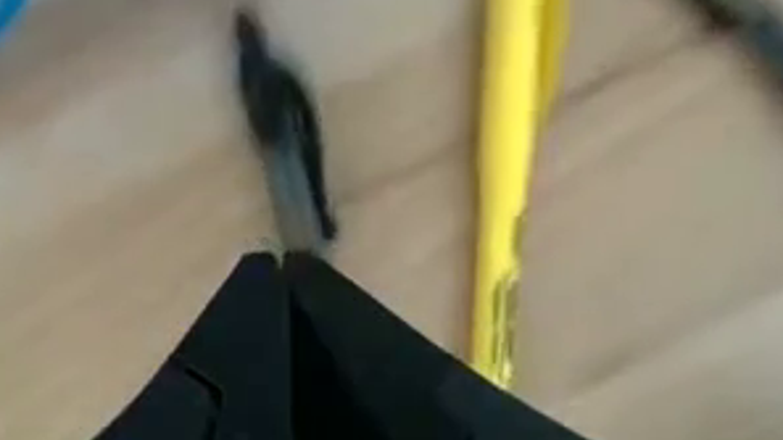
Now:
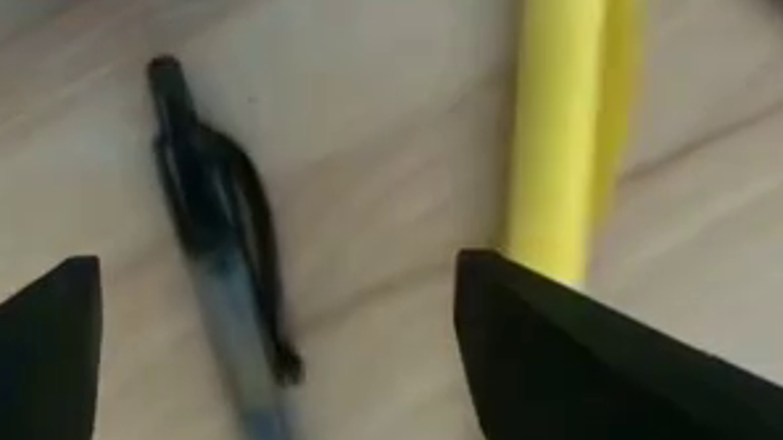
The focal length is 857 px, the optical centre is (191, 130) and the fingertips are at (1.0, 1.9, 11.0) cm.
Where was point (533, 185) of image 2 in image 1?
[495, 104]
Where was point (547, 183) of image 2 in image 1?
[504, 103]
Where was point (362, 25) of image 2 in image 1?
out of view
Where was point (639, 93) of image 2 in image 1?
[566, 39]
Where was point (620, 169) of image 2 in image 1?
[555, 93]
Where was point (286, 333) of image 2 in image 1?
[326, 207]
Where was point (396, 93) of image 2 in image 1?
[400, 37]
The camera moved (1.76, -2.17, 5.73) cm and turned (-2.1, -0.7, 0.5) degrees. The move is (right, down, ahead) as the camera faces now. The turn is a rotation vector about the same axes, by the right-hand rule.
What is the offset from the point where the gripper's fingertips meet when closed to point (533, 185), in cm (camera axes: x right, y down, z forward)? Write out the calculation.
Match in image 1: (495, 104)
Lens distortion: small
Without the rotation = (495, 104) rotated by (2.1, 0.7, -0.5) degrees = (507, 70)
Parallax in y = 70 - 185 = -115 px
Pixels from centre = 70 - 130 = -60 px
Depth = (focal length · move down - pixels from centre · move ahead) / parallax = (857 · (-2.17) - (-60) · 5.73) / (-115) = (-1859.69 - (-343.8)) / (-115) = -1515.89 / (-115) = 13.2 cm
Right of the camera = (x - centre x) · depth / focal length = (533 - 191) · 13.2 / 857 = 5.3 cm
Down from the camera = (y - centre y) · depth / focal length = (185 - 130) · 13.2 / 857 = 0.8 cm
From the fingertips = (right, down, depth) - fingertips = (5.3, 0.8, 13.2) - (1.0, 1.9, 11.0) = (4.3, -1.1, 2.2) cm
Between the fingers? no
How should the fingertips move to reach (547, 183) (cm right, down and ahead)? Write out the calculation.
Match in image 1: (504, 103)
Lens distortion: small
Without the rotation = (504, 103) rotated by (2.1, 0.7, -0.5) degrees = (516, 69)
Parallax in y = 69 - 183 = -114 px
Pixels from centre = 69 - 130 = -61 px
Depth = (focal length · move down - pixels from centre · move ahead) / parallax = (857 · (-2.17) - (-61) · 5.73) / (-114) = (-1859.69 - (-349.53)) / (-114) = -1510.16 / (-114) = 13.2 cm
Right of the camera = (x - centre x) · depth / focal length = (547 - 191) · 13.2 / 857 = 5.5 cm
Down from the camera = (y - centre y) · depth / focal length = (183 - 130) · 13.2 / 857 = 0.8 cm
From the fingertips = (right, down, depth) - fingertips = (5.5, 0.8, 13.2) - (1.0, 1.9, 11.0) = (4.5, -1.1, 2.2) cm
Between the fingers? no
